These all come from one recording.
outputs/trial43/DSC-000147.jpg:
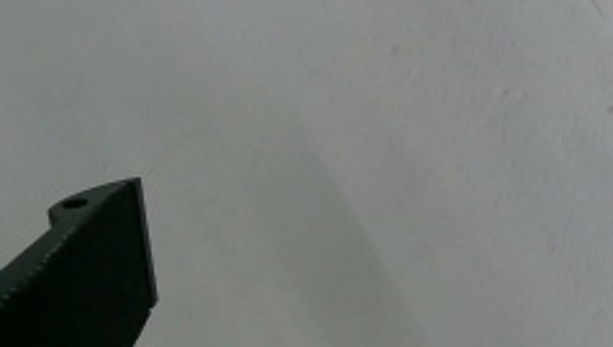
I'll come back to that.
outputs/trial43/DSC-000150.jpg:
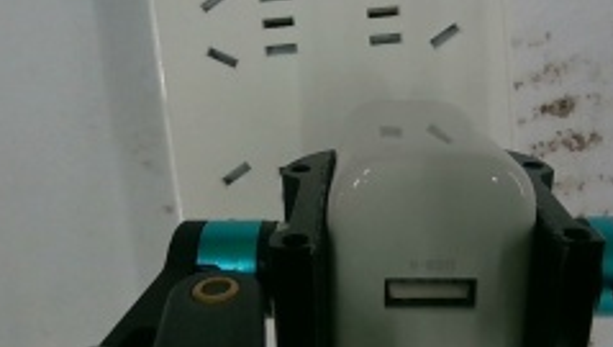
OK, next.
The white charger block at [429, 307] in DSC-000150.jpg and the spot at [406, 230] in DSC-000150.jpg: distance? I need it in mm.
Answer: 13 millimetres
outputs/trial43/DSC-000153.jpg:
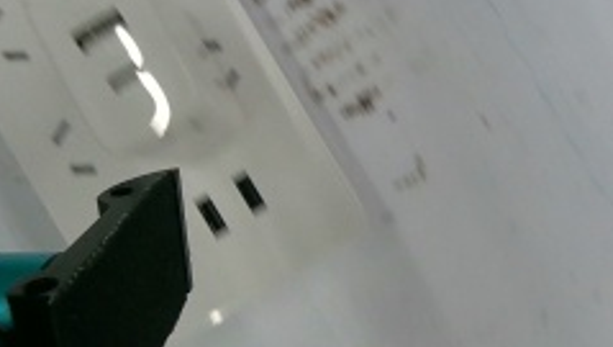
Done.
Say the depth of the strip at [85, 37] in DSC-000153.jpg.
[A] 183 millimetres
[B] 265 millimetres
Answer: A
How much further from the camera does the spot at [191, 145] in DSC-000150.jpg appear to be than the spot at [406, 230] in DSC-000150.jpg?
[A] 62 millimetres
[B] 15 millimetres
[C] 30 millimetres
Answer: A
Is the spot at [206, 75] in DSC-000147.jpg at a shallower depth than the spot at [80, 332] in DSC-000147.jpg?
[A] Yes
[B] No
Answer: B
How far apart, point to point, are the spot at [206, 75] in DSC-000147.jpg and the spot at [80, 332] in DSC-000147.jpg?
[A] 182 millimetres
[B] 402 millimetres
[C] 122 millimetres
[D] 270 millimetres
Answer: C
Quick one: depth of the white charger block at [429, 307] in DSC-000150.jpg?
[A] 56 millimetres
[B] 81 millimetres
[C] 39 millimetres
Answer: B
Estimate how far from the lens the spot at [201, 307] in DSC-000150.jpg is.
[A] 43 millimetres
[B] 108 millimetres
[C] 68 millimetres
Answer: C
